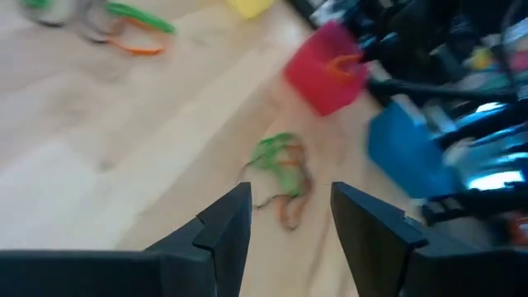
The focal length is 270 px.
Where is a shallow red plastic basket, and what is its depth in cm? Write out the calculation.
Position in the image: (325, 73)
Opposite edges: (304, 43), (356, 96)
Span in pixels = √((356 - 304)² + (96 - 43)²) = 74 px
Actual span ≈ 12.4 cm
Distance = focal length × actual span / span in pixels = 270 × 12.4 / 74 = 45.2 cm
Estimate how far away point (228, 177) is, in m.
0.300
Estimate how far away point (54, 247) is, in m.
0.187
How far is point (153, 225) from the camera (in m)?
0.232
